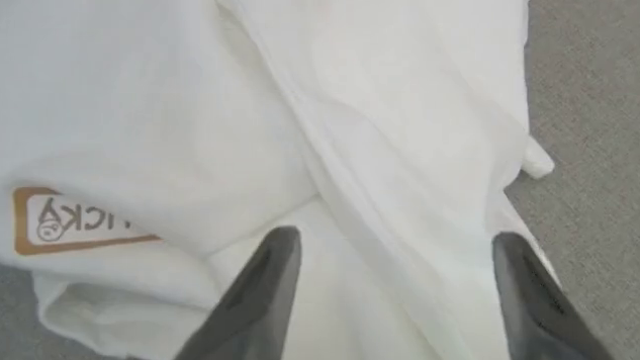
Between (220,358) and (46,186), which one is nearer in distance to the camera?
(220,358)

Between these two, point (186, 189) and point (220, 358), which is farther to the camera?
point (186, 189)

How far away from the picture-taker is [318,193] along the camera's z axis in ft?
0.476

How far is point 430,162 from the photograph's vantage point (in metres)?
0.146

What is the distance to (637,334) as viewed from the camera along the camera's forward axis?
0.150m

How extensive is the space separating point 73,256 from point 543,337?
0.415 feet

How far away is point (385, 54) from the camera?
6.14 inches

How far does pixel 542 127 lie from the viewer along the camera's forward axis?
0.190 metres

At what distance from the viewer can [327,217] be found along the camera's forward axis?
143mm

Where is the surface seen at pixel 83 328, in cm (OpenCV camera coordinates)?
(-7.2, 4.5, 15.9)

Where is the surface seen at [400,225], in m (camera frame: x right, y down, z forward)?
(0.022, 0.012, 0.136)

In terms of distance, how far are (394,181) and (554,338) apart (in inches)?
2.79

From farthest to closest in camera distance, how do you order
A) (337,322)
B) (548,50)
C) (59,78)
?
(548,50) > (59,78) > (337,322)

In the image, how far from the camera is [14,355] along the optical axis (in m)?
0.161

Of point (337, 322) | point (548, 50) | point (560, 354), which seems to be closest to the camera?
point (560, 354)

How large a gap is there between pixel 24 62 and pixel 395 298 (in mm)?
135

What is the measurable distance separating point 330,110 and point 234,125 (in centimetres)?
2.7

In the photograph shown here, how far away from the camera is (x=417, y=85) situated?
15.3 cm

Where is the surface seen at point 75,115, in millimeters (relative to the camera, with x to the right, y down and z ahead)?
(-70, -18, 153)

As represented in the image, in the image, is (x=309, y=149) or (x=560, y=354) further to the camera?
(x=309, y=149)

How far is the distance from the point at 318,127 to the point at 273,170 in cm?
1.8

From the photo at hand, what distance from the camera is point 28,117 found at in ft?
0.506

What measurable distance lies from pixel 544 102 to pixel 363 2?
8.9 centimetres
